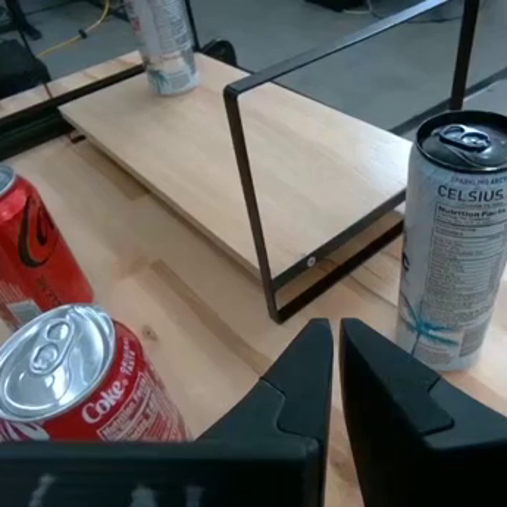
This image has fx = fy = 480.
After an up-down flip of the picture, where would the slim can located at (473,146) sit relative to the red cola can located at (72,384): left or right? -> right
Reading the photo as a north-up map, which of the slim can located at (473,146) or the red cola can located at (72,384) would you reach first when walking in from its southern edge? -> the red cola can
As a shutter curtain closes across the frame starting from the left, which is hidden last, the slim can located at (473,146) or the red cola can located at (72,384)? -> the slim can
